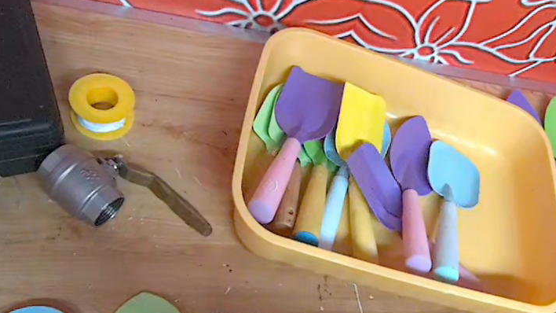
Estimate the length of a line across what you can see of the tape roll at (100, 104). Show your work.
Actual size ≈ 6.3 cm
Edges: (99, 140), (103, 73)
Apparent size = √((103 − 99)² + (140 − 73)²) = 67 px
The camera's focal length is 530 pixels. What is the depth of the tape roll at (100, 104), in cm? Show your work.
Distance from the camera = focal length × actual size ÷ apparent size = 530 × 6.3 ÷ 67 = 49.8 cm
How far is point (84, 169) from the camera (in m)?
0.44
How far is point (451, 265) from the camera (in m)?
0.51
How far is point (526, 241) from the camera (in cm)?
60.1
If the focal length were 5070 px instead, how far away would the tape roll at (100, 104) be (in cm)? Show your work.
Distance from the camera = focal length × actual size ÷ apparent size = 5070 × 6.3 ÷ 67 = 476.7 cm
